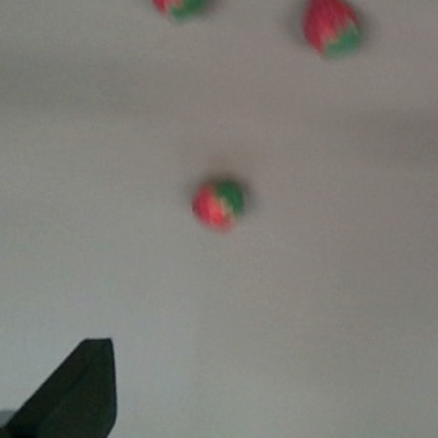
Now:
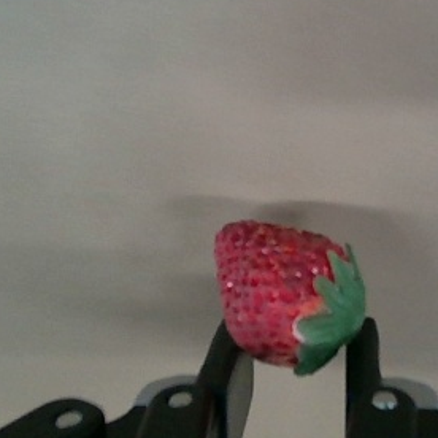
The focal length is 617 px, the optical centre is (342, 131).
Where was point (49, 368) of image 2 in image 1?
[175, 39]
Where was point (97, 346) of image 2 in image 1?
[200, 28]
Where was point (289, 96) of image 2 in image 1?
out of view
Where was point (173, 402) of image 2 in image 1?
on the gripper
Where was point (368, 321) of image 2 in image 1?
on the gripper
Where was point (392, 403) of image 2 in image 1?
on the gripper
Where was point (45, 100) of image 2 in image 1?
out of view
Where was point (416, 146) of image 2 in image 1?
out of view
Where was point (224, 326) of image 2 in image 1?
on the gripper
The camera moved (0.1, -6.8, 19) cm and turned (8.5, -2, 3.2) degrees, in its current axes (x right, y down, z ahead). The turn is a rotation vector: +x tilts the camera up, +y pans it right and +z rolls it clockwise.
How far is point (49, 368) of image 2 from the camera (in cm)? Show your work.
Match in image 1: (175, 39)
Lens distortion: small
Corrected for the turn = (175, 39) rotated by (-8.5, 2, -3.2) degrees = (197, 140)
Disparity in y = 140 - 368 = -228 px
Pixels from centre = 140 - 131 = 9 px
Depth = (focal length * move down - pixels from centre * move ahead) / disparity = (617 * (-6.8) - 9 * 19) / (-228) = (-4195.6 - 171) / (-228) = -4366.6 / (-228) = 19.2 cm
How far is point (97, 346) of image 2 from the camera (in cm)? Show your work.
Match in image 1: (200, 28)
Lens distortion: small
Corrected for the turn = (200, 28) rotated by (-8.5, 2, -3.2) degrees = (221, 128)
Disparity in y = 128 - 346 = -218 px
Pixels from centre = 128 - 131 = -3 px
Depth = (focal length * move down - pixels from centre * move ahead) / disparity = (617 * (-6.8) - (-3) * 19) / (-218) = (-4195.6 - (-57)) / (-218) = -4138.6 / (-218) = 19.0 cm
